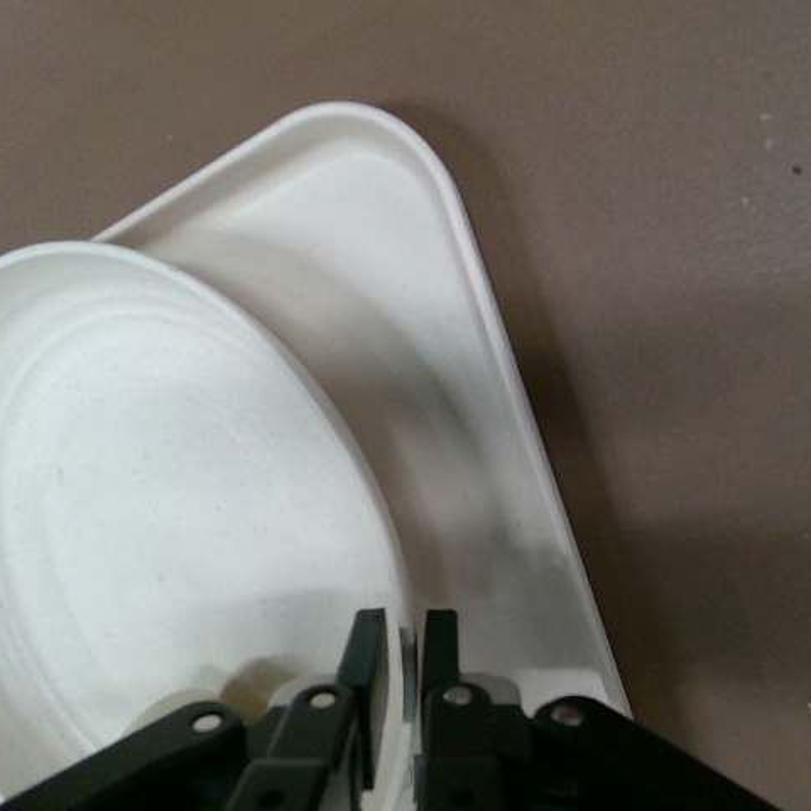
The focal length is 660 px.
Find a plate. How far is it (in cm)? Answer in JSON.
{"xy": [144, 514], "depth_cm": 20.0}
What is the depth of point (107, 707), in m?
0.222
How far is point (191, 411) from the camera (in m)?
0.185
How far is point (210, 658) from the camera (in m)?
0.200
